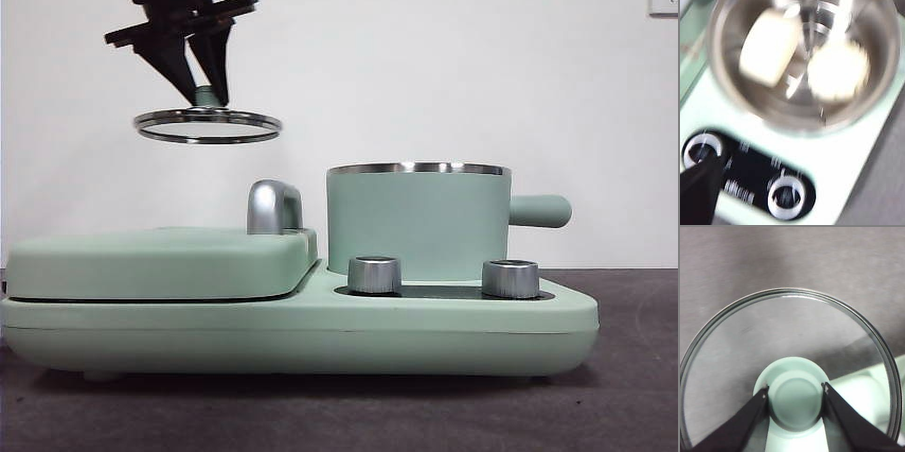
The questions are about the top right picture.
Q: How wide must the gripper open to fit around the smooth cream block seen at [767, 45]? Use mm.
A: 40 mm or so.
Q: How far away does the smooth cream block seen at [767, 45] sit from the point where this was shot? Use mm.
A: Close to 314 mm.
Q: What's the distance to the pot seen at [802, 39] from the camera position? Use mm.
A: I'd estimate 339 mm.
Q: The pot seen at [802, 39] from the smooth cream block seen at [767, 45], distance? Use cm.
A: They're about 3.7 cm apart.
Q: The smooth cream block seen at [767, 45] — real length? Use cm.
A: I'd say 6.0 cm.
